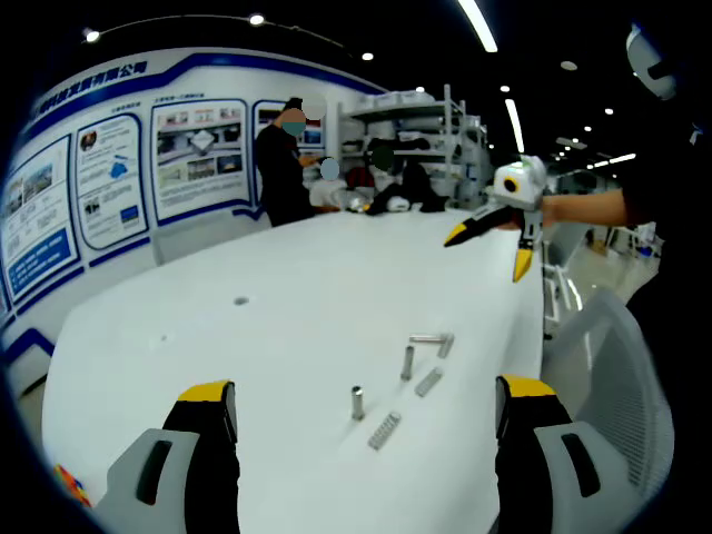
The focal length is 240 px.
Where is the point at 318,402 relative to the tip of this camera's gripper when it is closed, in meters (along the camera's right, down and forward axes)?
(-0.060, 0.112, 0.159)

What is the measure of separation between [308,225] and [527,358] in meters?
1.085

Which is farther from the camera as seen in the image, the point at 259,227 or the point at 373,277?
the point at 259,227

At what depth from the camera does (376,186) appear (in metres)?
2.640

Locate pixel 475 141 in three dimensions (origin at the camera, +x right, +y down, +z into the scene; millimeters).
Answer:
(1784, -2054, 2978)

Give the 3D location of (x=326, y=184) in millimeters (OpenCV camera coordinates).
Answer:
(-366, -921, 2313)

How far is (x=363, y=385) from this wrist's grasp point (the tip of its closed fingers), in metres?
0.211

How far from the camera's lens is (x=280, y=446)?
0.208 metres

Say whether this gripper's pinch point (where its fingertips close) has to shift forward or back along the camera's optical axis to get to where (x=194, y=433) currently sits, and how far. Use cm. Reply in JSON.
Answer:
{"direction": "back", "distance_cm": 6.3}

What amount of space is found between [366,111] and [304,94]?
791 mm

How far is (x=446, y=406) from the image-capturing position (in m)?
0.259

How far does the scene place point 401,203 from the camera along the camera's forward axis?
4.707 ft

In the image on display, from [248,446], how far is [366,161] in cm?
297.1

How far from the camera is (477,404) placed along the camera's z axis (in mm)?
254

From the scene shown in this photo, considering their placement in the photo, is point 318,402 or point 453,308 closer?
point 318,402

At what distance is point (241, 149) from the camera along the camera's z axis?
1.810 metres

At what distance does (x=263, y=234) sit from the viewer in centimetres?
104.8

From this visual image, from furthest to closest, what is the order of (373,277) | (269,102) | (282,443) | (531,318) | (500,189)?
(269,102)
(373,277)
(531,318)
(500,189)
(282,443)

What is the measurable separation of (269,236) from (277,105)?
187.3 cm

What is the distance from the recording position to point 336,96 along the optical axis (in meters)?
2.398

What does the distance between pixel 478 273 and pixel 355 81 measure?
130.28 inches

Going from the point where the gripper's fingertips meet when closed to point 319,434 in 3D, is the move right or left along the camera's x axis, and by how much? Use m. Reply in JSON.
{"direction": "left", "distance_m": 0.053}

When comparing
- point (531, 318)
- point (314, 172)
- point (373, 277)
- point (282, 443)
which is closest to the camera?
point (282, 443)

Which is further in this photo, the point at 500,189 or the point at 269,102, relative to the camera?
the point at 269,102

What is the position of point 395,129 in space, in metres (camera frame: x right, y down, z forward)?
(0.505, -2.146, 3.048)

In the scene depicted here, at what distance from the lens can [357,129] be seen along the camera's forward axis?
2.851 meters

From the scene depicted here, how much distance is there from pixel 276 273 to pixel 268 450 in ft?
1.649
